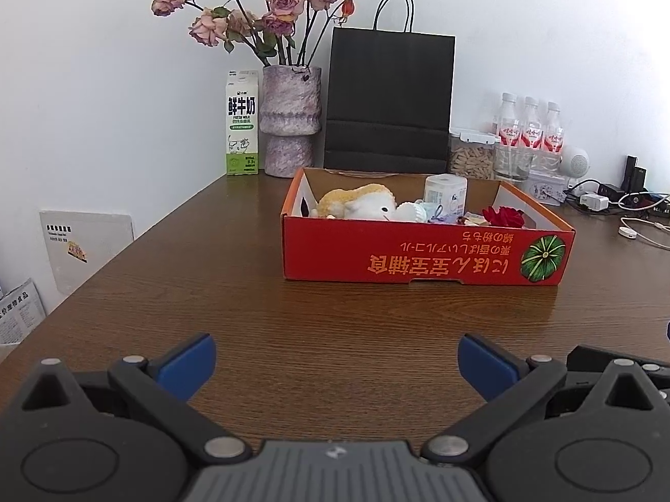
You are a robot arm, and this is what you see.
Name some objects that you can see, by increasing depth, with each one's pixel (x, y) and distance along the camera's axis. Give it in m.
1. red cardboard box: [314, 249]; 0.374 m
2. red fabric flower: [505, 217]; 0.404 m
3. dried pink rose: [207, 30]; 0.585 m
4. dried pink rose: [279, 26]; 0.610 m
5. dried pink rose: [237, 20]; 0.682 m
6. white power adapter: [594, 202]; 0.715 m
7. black paper bag: [389, 100]; 0.724 m
8. gray stone vase: [290, 107]; 0.733 m
9. clear plastic food jar: [472, 153]; 0.747 m
10. milk carton: [241, 88]; 0.750 m
11. clear plastic bottle: [552, 142]; 0.774 m
12. clear plastic bottle: [531, 135]; 0.775 m

